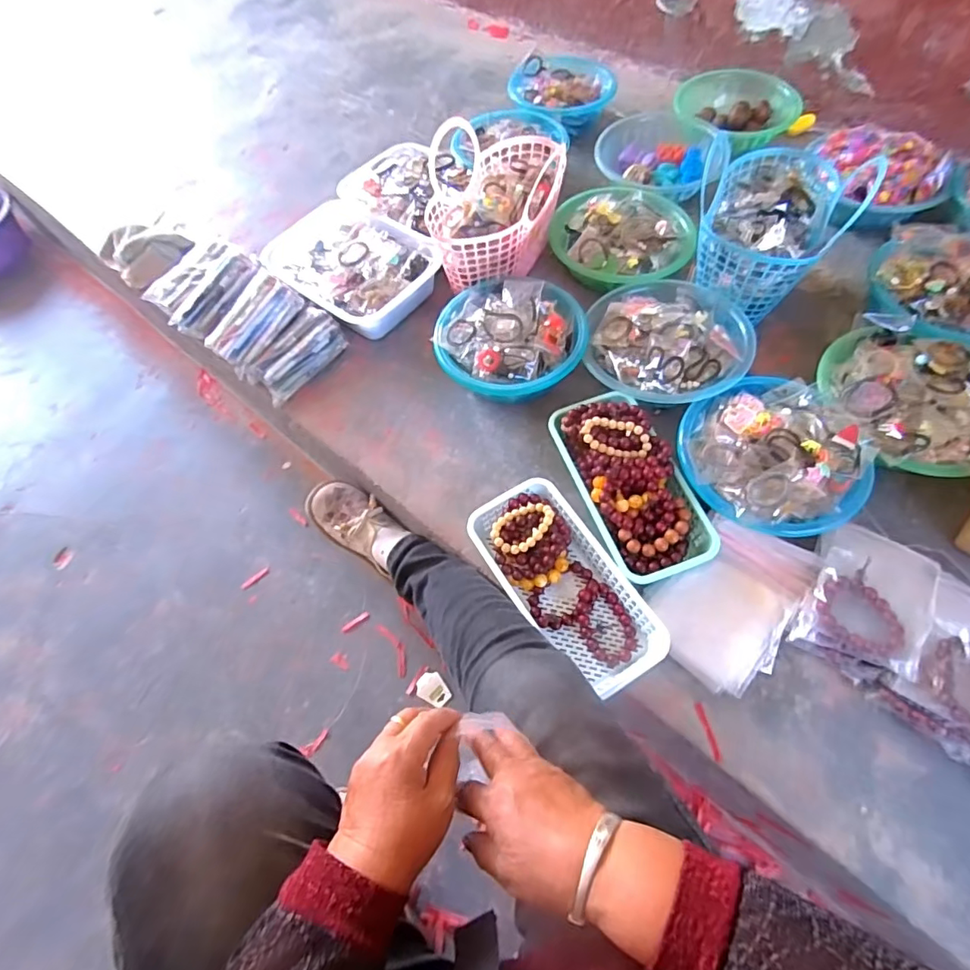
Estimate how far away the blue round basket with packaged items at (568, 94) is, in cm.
113.0
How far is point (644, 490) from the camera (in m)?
0.65
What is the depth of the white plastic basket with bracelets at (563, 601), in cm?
65.2
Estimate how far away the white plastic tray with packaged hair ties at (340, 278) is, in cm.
92.7
